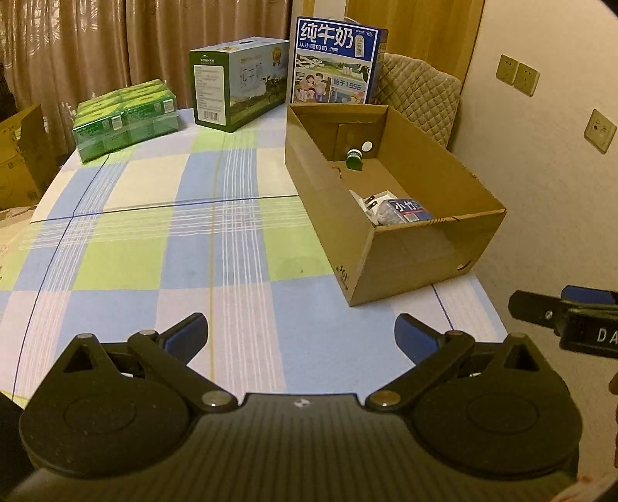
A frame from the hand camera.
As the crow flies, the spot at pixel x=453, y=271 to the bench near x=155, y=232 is 447mm.
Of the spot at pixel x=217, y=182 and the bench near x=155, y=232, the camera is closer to the bench near x=155, y=232.
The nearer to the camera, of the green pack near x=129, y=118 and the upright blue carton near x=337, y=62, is the green pack.
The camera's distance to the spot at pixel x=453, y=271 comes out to 366mm.
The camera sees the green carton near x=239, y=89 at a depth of 581mm.
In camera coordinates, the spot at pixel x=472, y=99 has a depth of 806mm.
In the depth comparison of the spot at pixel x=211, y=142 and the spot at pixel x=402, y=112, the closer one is the spot at pixel x=211, y=142.
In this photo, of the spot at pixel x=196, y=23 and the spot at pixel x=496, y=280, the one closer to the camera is the spot at pixel x=496, y=280.
